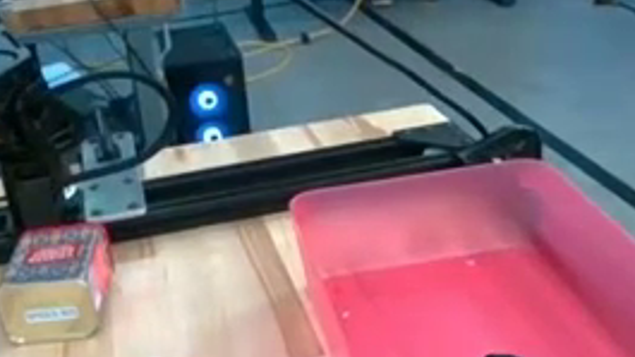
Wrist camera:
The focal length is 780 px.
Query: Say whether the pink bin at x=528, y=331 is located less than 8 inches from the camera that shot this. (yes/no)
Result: no
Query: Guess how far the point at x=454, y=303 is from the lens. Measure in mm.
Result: about 559 millimetres
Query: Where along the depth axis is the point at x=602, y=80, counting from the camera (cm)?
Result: about 316.2 centimetres
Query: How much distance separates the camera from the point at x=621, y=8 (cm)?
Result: about 409.2 centimetres
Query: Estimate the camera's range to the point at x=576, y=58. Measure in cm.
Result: about 343.0 centimetres
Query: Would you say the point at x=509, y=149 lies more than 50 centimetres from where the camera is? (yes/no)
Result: yes
